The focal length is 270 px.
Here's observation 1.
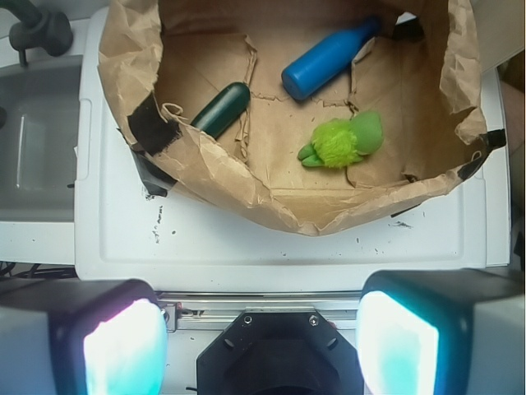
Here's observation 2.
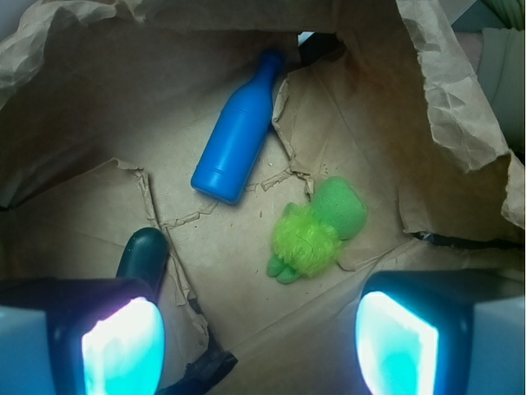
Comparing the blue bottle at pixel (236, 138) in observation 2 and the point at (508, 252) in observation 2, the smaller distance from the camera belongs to the point at (508, 252) in observation 2.
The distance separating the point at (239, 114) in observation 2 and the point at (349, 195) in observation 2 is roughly 0.085 m.
